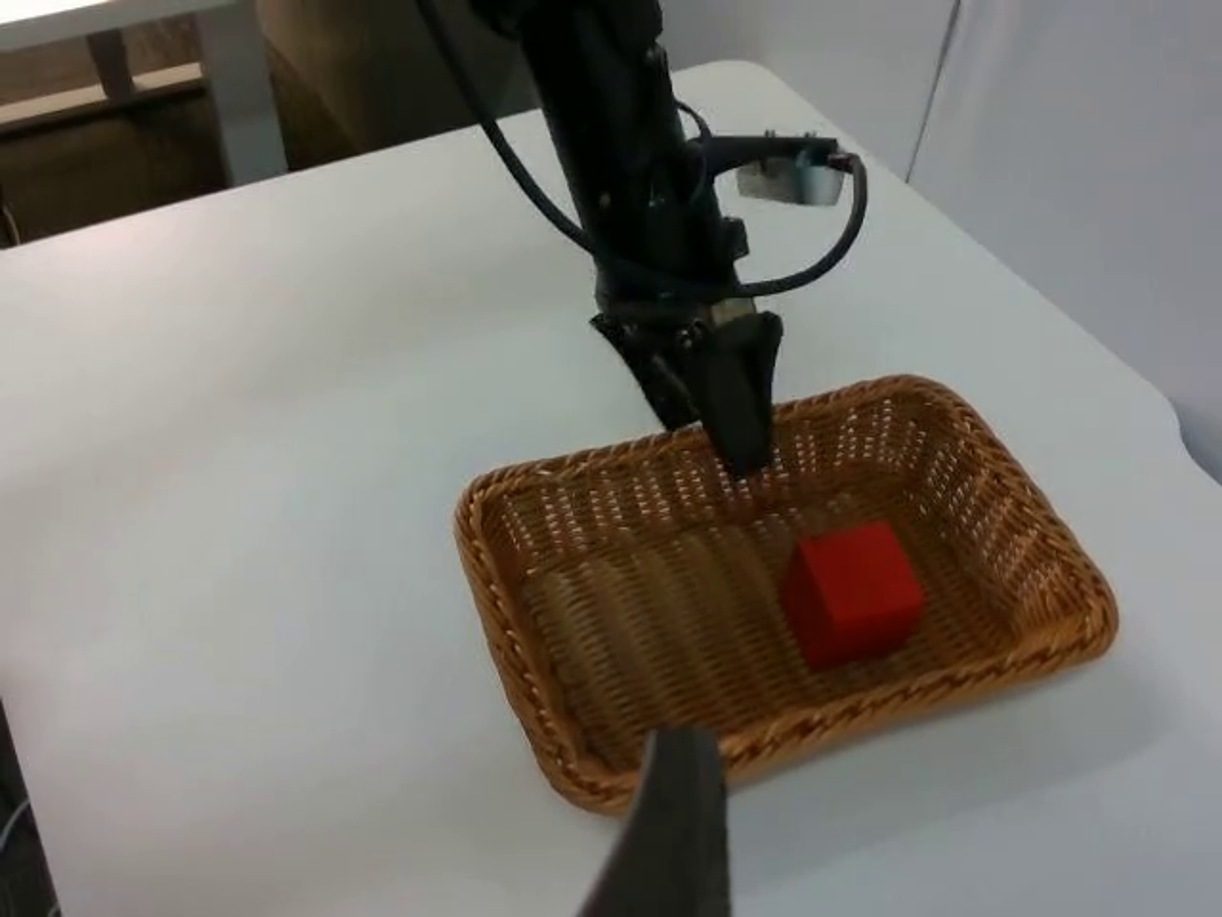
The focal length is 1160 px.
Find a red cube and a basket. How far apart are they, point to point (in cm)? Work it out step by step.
Red cube: pixel (850, 593), depth ≈ 56.2 cm
Basket: pixel (625, 568), depth ≈ 63.1 cm
Difference across the image ≈ 10.8 cm
Depth difference = 63.1 - 56.2 = 6.9 cm
Straight-line distance = √(difference across the image² + depth difference²) = √(10.8² + 6.9²) = 12.8 cm
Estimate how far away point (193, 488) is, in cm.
66.2
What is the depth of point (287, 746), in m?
0.562
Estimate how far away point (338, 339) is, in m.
0.751
